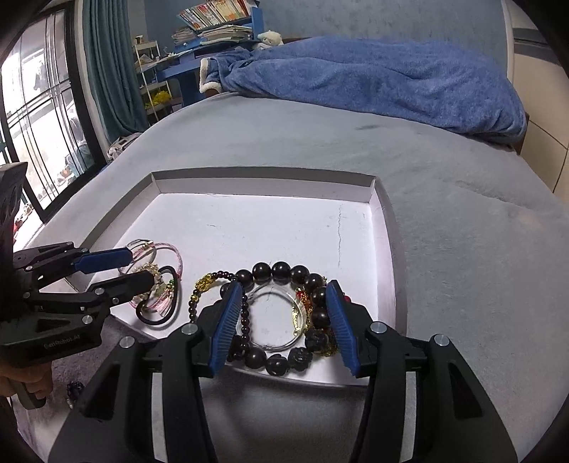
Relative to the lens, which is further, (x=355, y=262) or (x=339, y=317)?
(x=355, y=262)

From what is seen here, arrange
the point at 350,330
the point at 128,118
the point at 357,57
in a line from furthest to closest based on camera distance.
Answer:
the point at 128,118 → the point at 357,57 → the point at 350,330

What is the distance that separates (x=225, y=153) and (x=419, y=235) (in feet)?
1.098

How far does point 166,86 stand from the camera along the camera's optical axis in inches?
62.80

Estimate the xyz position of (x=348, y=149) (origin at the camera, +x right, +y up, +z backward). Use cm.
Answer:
(11.6, 14.6, -34.8)

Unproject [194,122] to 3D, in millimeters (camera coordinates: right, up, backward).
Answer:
(-266, 339, -567)

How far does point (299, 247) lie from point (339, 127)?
0.377 metres

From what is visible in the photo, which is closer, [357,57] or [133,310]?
[133,310]

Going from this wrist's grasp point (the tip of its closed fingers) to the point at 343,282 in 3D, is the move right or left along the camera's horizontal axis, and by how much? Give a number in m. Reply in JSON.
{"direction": "right", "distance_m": 0.047}

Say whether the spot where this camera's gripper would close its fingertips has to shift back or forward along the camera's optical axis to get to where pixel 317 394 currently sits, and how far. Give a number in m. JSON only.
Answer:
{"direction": "back", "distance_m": 0.023}

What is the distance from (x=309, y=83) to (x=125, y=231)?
0.801 metres

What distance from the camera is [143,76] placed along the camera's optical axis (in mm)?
1325

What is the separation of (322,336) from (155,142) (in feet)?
1.918

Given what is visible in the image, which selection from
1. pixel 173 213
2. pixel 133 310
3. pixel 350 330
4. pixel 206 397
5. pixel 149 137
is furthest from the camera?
pixel 149 137

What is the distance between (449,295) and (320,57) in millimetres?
1069

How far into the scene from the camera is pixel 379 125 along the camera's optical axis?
459 millimetres

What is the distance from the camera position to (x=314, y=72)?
0.681 metres

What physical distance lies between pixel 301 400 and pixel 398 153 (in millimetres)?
396

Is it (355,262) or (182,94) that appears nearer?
(355,262)

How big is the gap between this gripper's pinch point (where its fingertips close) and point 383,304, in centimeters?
7.2

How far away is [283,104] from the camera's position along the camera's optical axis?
0.666 metres

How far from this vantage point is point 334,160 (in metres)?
0.321

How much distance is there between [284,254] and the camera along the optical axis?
187 mm

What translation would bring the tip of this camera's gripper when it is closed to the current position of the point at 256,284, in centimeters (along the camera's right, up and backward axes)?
(-2.1, -0.2, -3.7)

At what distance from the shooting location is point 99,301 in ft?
0.315

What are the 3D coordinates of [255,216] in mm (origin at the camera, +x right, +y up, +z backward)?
(-27, 18, -227)

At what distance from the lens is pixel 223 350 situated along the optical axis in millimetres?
75
